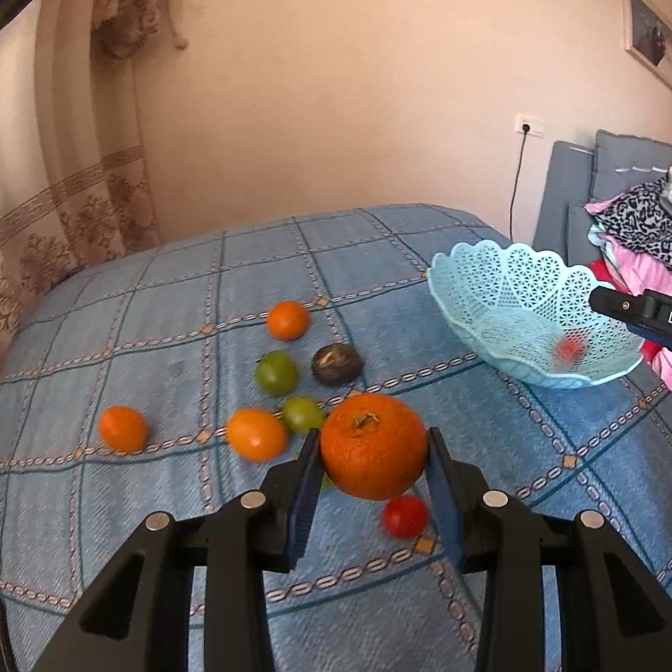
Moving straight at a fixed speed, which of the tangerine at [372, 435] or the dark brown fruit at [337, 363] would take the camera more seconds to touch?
The dark brown fruit.
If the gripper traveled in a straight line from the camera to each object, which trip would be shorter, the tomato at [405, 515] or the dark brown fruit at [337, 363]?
The tomato.
